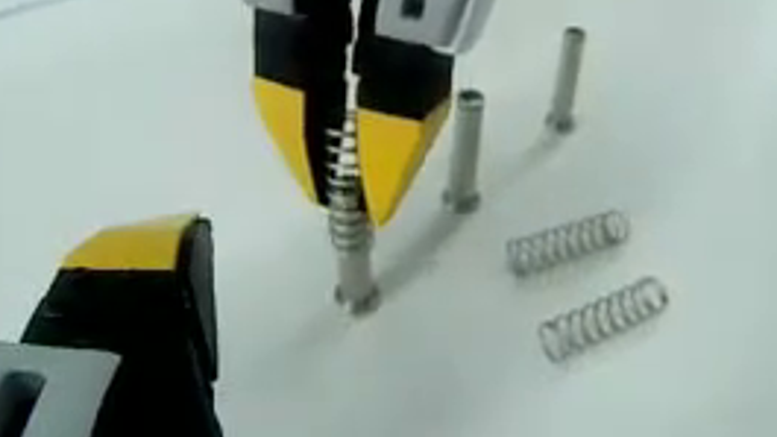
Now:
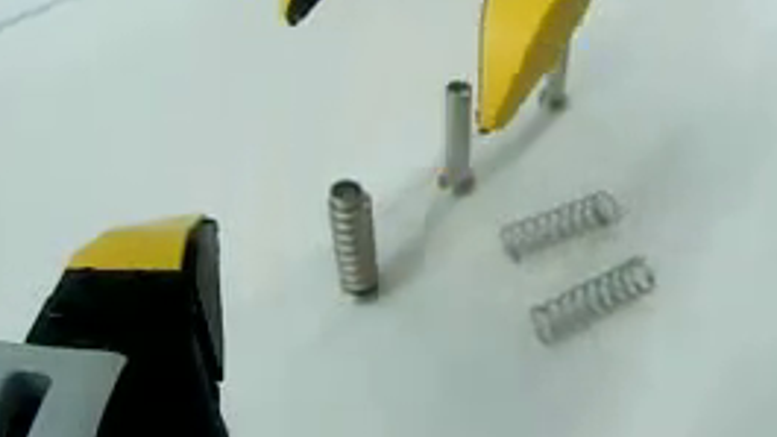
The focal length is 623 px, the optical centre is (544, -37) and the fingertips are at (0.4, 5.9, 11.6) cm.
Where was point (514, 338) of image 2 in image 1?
[521, 352]
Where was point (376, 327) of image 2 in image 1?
[377, 336]
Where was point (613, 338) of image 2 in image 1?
[621, 351]
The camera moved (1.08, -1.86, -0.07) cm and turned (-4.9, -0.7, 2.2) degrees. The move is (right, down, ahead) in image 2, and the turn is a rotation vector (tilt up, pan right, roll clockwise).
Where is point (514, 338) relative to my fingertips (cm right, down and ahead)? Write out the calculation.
Match in image 1: (521, 352)
Lens distortion: noticeable, but triangulation still works here
Corrected for the turn = (521, 352) rotated by (4.9, 0.7, -2.2) degrees = (543, 282)
Shift in y = 282 - 338 = -56 px
Pixels from centre = 282 - (-37) = 319 px
Depth = (focal length * move down - pixels from centre * move ahead) / shift = (623 * (-1.86) - 319 * (-0.07)) / (-56) = (-1158.78 - (-22.33)) / (-56) = -1136.45 / (-56) = 20.3 cm
Right of the camera ~ -1.1 cm
Down from the camera ~ 14.1 cm
Offset = (right, down, depth) - fingertips = (-1.1, 14.1, 20.3) - (0.4, 5.9, 11.6) = (-1.5, 8.2, 8.7) cm
Between the fingers? no
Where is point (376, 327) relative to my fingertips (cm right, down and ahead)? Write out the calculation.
Match in image 1: (377, 336)
Lens distortion: noticeable, but triangulation still works here
Corrected for the turn = (377, 336) rotated by (4.9, 0.7, -2.2) degrees = (405, 272)
Shift in y = 272 - 327 = -55 px
Pixels from centre = 272 - (-37) = 309 px
Depth = (focal length * move down - pixels from centre * move ahead) / shift = (623 * (-1.86) - 309 * (-0.07)) / (-55) = (-1158.78 - (-21.63)) / (-55) = -1137.15 / (-55) = 20.7 cm
Right of the camera ~ -6.6 cm
Down from the camera ~ 14.2 cm
Offset = (right, down, depth) - fingertips = (-6.6, 14.2, 20.7) - (0.4, 5.9, 11.6) = (-7.0, 8.3, 9.1) cm
Between the fingers? no
